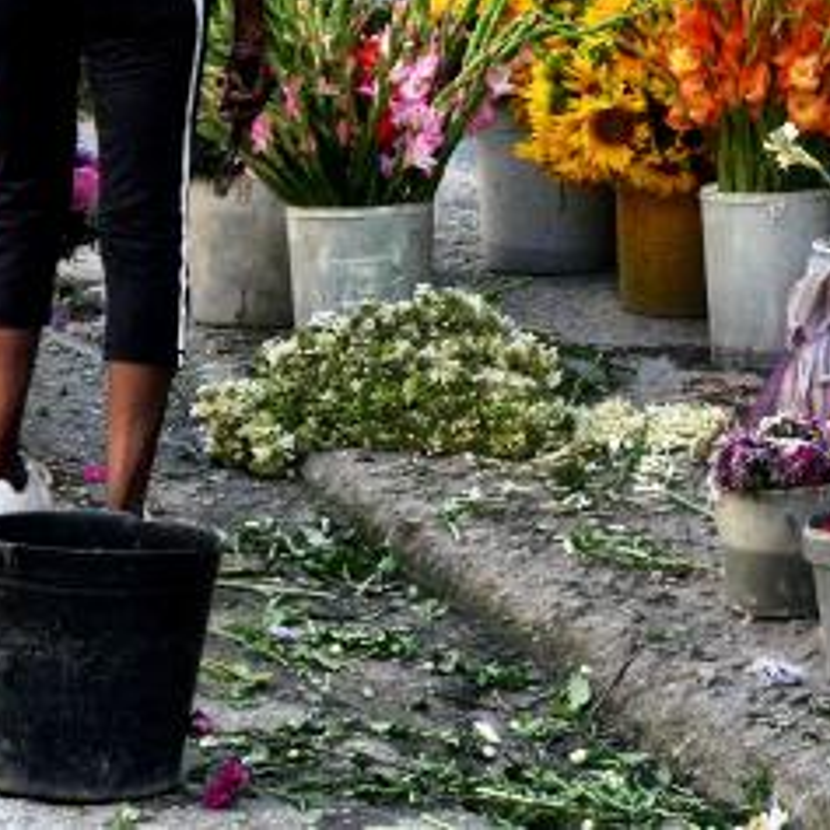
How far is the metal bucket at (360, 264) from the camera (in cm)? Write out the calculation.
Edges: (288, 263), (433, 263)
Real size ≈ 27.0 cm
Apparent size = 433 - 288 = 145 px
Focal length ≈ 4830 px
Distance from the camera = focal length × real size / apparent size = 4830 × 27.0 / 145 = 899.4 cm
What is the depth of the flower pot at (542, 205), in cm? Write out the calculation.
Edges: (509, 113), (509, 275)
Real size ≈ 32.5 cm
Apparent size = 275 - 113 = 162 px
Distance from the camera = focal length × real size / apparent size = 4830 × 32.5 / 162 = 969.0 cm
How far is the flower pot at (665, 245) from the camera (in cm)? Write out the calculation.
Edges: (659, 192), (661, 320)
Real size ≈ 24.4 cm
Apparent size = √((661 - 659)² + (320 - 192)²) = 128 px
Distance from the camera = focal length × real size / apparent size = 4830 × 24.4 / 128 = 920.7 cm
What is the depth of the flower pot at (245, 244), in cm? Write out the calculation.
Edges: (241, 175), (250, 332)
Real size ≈ 30.3 cm
Apparent size = √((250 - 241)² + (332 - 175)²) = 157 px
Distance from the camera = focal length × real size / apparent size = 4830 × 30.3 / 157 = 932.2 cm
